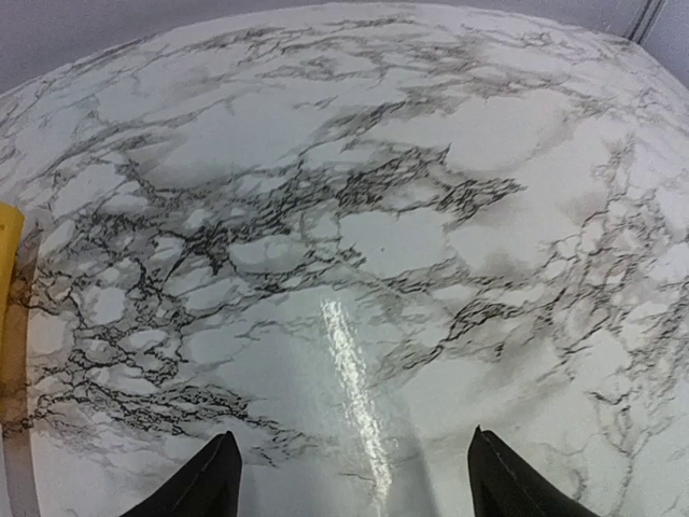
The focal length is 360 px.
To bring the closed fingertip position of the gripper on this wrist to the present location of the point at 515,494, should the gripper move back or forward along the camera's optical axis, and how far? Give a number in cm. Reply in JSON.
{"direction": "back", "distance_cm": 3.1}

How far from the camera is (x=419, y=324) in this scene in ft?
0.54

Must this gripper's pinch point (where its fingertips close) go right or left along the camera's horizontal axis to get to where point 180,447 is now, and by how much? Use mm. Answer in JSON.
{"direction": "left", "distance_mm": 74}

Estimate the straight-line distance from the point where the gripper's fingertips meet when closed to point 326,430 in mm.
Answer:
50

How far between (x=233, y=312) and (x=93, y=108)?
0.25 meters

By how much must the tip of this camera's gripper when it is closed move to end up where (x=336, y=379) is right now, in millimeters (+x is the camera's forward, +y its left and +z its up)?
(58, 7, 4)

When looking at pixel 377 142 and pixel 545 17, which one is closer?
pixel 377 142

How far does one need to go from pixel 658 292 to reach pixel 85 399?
0.34 metres

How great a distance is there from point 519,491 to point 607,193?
24.7 centimetres

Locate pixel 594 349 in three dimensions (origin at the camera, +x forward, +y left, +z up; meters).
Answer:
(0.162, -0.130, -0.045)

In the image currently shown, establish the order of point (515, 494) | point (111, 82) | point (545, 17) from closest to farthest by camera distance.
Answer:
1. point (515, 494)
2. point (111, 82)
3. point (545, 17)

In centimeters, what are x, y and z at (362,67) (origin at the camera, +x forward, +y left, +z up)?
(27.4, -0.9, 16.6)

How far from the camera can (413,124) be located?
0.24m

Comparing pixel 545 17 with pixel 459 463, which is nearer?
pixel 459 463

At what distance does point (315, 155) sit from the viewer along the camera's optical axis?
21.6cm

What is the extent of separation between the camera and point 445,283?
0.580 feet

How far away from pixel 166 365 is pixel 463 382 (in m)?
0.14

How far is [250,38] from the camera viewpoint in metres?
0.30

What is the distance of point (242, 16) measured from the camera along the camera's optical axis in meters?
0.33

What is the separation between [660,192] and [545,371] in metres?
0.22

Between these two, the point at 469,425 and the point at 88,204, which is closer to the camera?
the point at 469,425

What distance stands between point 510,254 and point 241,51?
28.4 centimetres

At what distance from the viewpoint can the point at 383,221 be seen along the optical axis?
0.19 meters

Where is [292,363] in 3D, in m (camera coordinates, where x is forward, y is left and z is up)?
(0.153, 0.026, -0.042)

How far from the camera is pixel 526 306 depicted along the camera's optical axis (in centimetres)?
17.3

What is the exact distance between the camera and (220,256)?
17.7 cm

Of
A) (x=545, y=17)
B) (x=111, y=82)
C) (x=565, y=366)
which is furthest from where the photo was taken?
(x=545, y=17)
